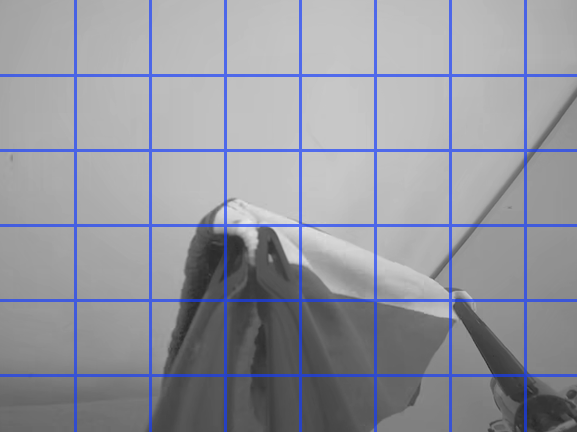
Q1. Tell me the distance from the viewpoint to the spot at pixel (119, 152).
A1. About 36.1 centimetres.

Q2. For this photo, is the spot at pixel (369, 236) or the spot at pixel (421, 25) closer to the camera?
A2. The spot at pixel (421, 25).

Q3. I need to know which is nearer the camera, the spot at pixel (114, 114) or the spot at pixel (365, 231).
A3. The spot at pixel (114, 114).

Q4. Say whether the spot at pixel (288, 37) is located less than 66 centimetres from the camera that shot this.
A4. Yes.

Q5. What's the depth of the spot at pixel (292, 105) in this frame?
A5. About 44.7 centimetres.

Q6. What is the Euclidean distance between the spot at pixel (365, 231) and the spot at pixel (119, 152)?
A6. About 49.8 centimetres.

